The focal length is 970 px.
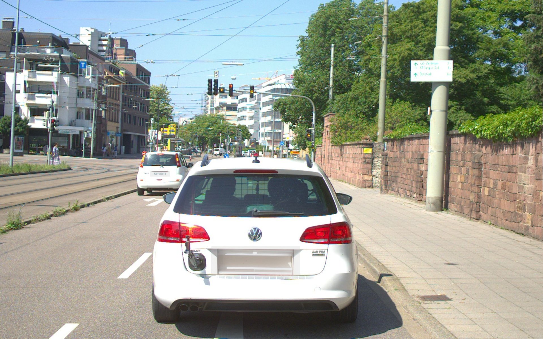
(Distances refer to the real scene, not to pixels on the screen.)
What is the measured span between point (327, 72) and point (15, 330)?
6720 centimetres

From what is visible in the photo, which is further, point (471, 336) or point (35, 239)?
point (35, 239)

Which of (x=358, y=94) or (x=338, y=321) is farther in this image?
(x=358, y=94)

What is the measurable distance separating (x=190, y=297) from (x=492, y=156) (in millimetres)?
14139

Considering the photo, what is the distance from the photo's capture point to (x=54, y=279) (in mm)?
11115

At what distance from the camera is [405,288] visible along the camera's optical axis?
1039 centimetres

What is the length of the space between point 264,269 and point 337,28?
70.4 metres

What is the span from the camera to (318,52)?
77263 millimetres

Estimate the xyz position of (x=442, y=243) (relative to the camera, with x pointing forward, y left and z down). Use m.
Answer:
(15.28, -2.73, 1.21)

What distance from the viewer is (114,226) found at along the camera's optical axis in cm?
1874

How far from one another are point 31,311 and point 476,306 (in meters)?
4.25

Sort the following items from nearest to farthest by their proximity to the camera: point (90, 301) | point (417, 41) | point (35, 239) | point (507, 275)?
point (90, 301) → point (507, 275) → point (35, 239) → point (417, 41)

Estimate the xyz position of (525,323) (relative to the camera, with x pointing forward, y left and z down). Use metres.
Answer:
(8.41, -2.22, 1.36)

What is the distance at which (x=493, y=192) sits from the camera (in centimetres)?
1984

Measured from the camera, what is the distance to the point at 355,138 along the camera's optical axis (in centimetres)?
4772

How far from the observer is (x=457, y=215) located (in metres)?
21.6

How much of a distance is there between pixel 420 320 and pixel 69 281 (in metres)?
4.17

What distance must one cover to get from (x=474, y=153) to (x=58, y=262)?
38.5 ft

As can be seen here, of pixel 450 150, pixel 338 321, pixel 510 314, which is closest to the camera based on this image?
pixel 338 321

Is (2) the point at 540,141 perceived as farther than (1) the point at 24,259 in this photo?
Yes

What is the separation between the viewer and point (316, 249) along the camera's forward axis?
720 cm

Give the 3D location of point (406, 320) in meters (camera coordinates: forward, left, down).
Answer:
(8.63, -1.22, 1.37)

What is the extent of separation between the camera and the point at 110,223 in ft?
61.8
